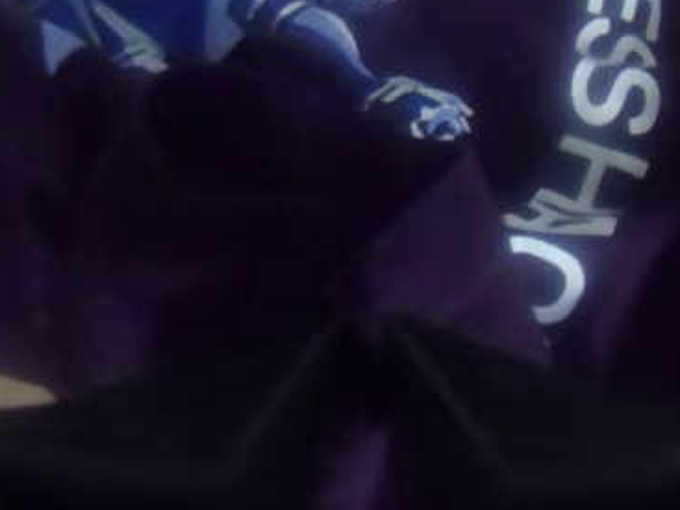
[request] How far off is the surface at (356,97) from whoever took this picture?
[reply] ~166 mm
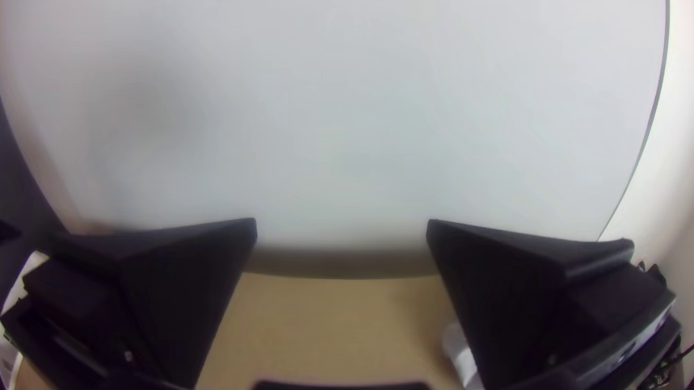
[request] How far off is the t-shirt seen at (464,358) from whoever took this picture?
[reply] ~286 mm
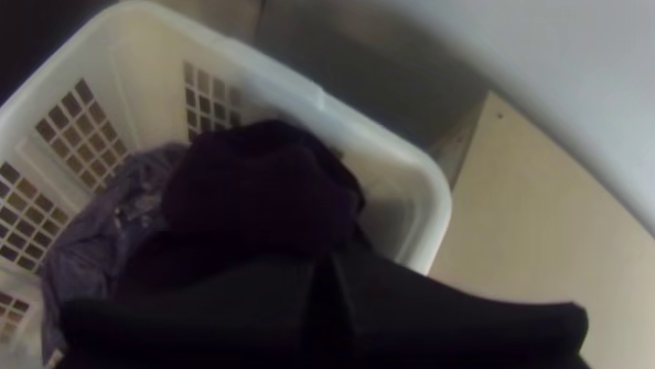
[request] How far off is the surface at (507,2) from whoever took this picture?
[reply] ~422 mm
